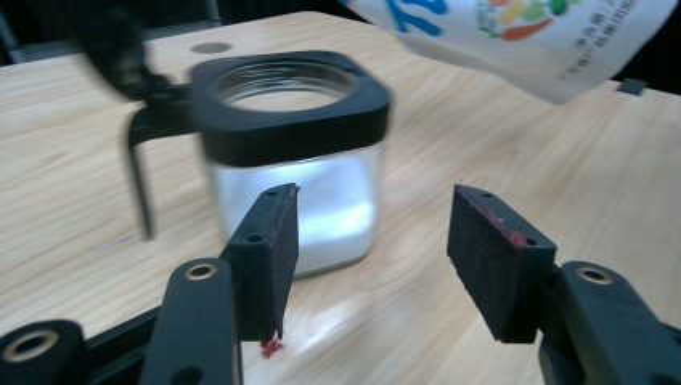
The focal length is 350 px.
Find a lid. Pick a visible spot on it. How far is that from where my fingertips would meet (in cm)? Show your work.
Where the fingertips would meet: pixel (370, 215), depth: about 11.4 cm
Lid: pixel (251, 137), depth: about 11.0 cm
Ahead = object depth - fingertip depth = 11.0 - 11.4 = -0.4 cm
Right of the fingertips: about -3.8 cm
Down from the fingertips: about -2.5 cm
Distance = sqrt(ahead^2 + right^2 + down^2) = sqrt((-0.4)^2 + (-3.8)^2 + (-2.5)^2) = 4.6 cm
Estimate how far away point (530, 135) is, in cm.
27.9
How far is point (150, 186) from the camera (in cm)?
21.5
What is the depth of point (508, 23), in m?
0.178
